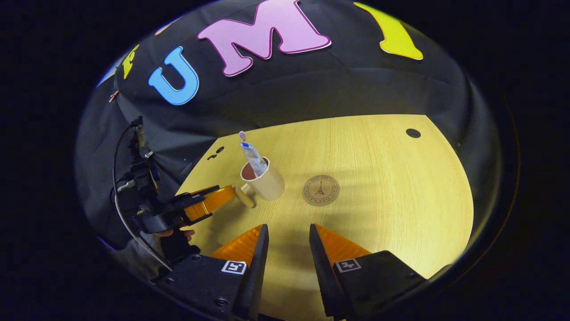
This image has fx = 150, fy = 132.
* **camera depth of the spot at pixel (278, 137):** 55.1 cm
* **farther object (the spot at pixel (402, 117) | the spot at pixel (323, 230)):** the spot at pixel (402, 117)
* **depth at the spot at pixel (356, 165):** 32.6 cm
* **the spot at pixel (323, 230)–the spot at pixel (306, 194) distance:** 19.8 cm
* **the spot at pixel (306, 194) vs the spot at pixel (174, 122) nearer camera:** the spot at pixel (306, 194)
